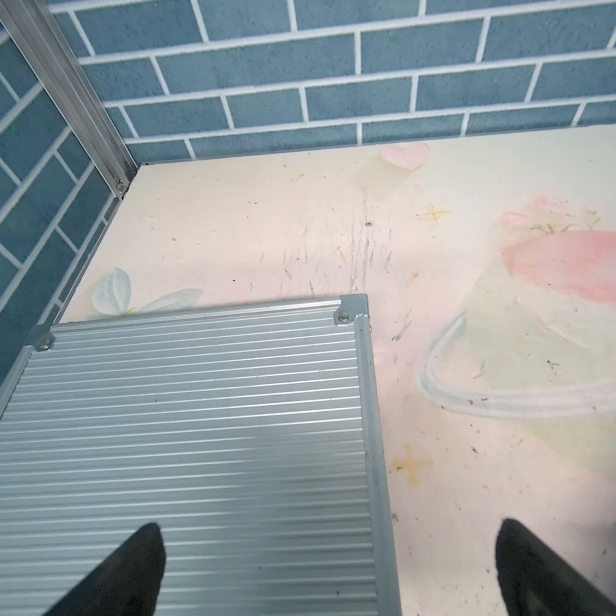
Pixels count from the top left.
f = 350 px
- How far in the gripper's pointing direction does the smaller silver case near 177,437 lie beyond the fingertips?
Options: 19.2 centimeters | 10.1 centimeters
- 10.1 centimeters
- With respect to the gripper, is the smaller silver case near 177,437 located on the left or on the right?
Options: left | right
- left
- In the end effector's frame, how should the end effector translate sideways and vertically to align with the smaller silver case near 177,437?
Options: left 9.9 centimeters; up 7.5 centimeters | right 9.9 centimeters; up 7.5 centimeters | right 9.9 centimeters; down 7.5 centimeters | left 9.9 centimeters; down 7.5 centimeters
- left 9.9 centimeters; down 7.5 centimeters
